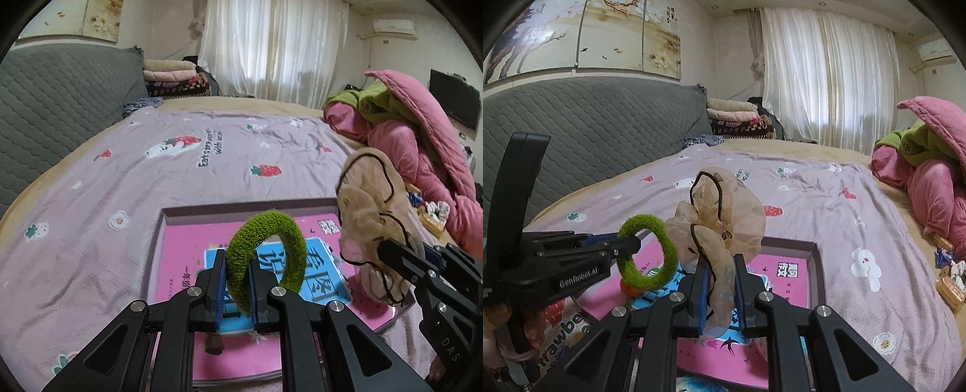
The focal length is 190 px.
Question: The box located at (785, 244) — depth?
a) 16 cm
b) 51 cm
c) 28 cm
d) 91 cm
Answer: c

Question: Which of the spot at pixel (782, 130) and the spot at pixel (573, 310) is at the front, depth-wise?
a) the spot at pixel (573, 310)
b) the spot at pixel (782, 130)
Answer: a

Question: In three-dimensional space, how far apart are the box located at (785, 244) and the spot at pixel (782, 130)?
a) 722 cm
b) 504 cm
c) 352 cm
d) 246 cm
Answer: d

Question: What is the depth value of the spot at pixel (836, 293)?
a) 20 cm
b) 138 cm
c) 73 cm
d) 38 cm
Answer: a

Question: Compute the depth of the spot at pixel (821, 78) in camera coordinates.
a) 198 cm
b) 105 cm
c) 700 cm
d) 373 cm
Answer: a

Question: What distance is the spot at pixel (616, 194) from the camera at?
a) 234 cm
b) 27 cm
c) 56 cm
d) 114 cm
Answer: c

Question: distance from camera to the spot at pixel (795, 299)?
a) 11 cm
b) 36 cm
c) 20 cm
d) 65 cm
Answer: c

